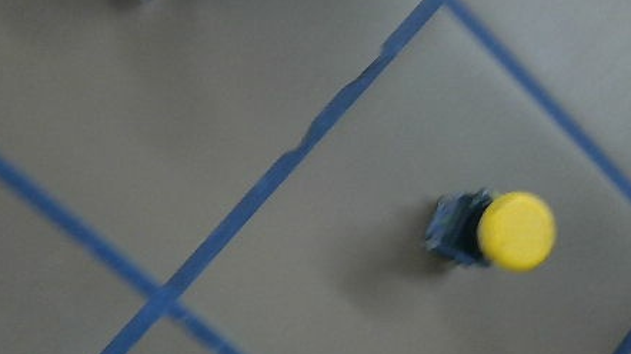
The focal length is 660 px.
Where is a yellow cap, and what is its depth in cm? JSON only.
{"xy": [516, 229], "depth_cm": 30.4}
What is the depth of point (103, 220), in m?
0.333
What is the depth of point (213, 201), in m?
0.348
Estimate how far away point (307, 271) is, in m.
0.361
